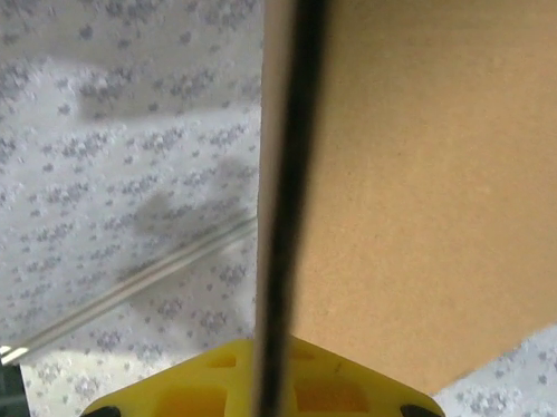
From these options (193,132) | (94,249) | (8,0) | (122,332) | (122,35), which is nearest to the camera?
(8,0)

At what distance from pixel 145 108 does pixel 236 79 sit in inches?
3.97

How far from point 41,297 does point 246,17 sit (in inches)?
22.44

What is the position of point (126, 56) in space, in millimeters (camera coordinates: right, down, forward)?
(-133, -134, 370)

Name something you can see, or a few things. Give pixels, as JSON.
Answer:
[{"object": "paper box", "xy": [443, 137]}]

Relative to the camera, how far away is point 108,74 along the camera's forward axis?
37.8 centimetres

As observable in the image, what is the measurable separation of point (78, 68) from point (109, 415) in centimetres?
36.0

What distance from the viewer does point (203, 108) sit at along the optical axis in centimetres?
48.0

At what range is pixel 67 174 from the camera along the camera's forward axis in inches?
18.43

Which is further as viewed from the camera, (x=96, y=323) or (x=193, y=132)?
(x=96, y=323)

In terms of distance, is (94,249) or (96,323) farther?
(96,323)

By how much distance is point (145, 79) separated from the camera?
403 millimetres

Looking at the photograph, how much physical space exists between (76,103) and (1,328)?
1.791 feet

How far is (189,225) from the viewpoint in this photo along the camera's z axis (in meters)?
0.717

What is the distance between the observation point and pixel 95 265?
0.691m

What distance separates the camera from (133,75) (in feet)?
1.285

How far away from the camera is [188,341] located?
0.757 meters

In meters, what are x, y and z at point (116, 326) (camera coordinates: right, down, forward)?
(-0.298, 0.216, 0.791)
